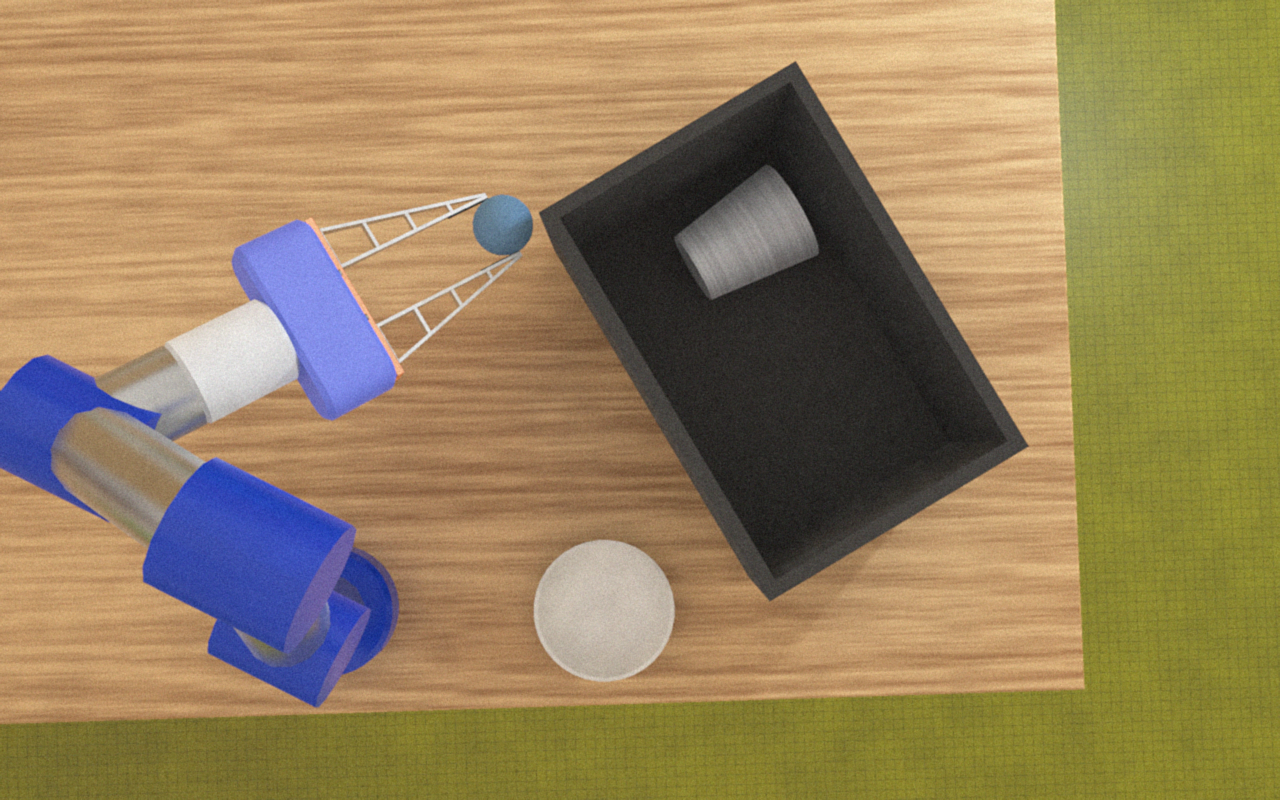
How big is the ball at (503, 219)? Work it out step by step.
Real size ≈ 4.2 cm
Endpoints: (503, 195), (503, 255)
Size in the image = 255 − 195 = 60 px
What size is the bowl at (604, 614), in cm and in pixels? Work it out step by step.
Real size ≈ 10.7 cm
Endpoints: (604, 540), (604, 680)
Size in the image = 680 − 540 = 140 px
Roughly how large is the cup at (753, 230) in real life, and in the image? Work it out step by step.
Real size ≈ 9.4 cm
Endpoints: (688, 267), (799, 205)
Size in the image = √((799 − 688)² + (267 − 205)²) = 127 px
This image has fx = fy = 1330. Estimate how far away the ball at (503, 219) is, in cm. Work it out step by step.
Distance from the camera = focal length × real size ÷ size in the image = 1330 × 4.2 ÷ 60 = 93.1 cm
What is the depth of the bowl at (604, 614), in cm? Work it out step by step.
Distance from the camera = focal length × real size ÷ size in the image = 1330 × 10.7 ÷ 140 = 101.6 cm
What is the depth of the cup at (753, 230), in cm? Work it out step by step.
Distance from the camera = focal length × real size ÷ size in the image = 1330 × 9.4 ÷ 127 = 98.4 cm
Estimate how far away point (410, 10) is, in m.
1.06
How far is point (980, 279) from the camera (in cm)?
105.7
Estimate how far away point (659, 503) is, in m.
1.05
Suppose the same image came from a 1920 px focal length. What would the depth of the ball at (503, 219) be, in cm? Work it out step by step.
Distance from the camera = focal length × real size ÷ size in the image = 1920 × 4.2 ÷ 60 = 134.4 cm
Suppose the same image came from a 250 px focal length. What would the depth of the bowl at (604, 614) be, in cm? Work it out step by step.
Distance from the camera = focal length × real size ÷ size in the image = 250 × 10.7 ÷ 140 = 19.1 cm
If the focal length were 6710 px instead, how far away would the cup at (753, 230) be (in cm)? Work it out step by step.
Distance from the camera = focal length × real size ÷ size in the image = 6710 × 9.4 ÷ 127 = 496.6 cm
